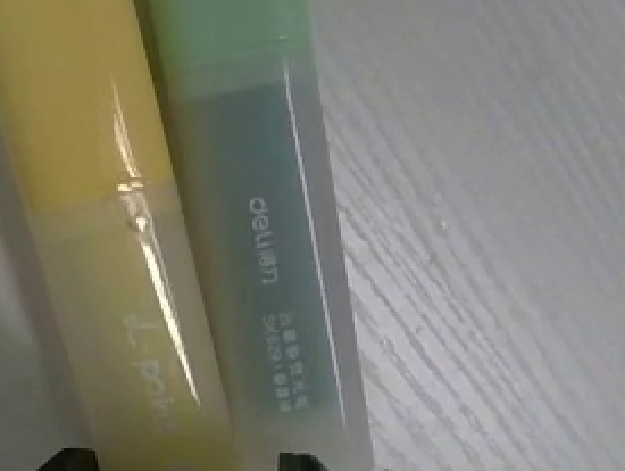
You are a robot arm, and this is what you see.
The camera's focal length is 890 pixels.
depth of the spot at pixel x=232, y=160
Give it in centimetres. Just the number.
14.0
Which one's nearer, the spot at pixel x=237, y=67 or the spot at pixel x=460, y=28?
spot at pixel x=237, y=67
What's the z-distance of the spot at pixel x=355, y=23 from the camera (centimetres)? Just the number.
16.1
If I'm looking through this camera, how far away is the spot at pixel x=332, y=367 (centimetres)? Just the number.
15.4
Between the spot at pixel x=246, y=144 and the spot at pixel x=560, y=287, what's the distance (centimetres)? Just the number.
7.4
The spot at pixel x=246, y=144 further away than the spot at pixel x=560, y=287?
No.
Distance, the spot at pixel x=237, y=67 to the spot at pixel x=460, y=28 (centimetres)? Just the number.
4.8
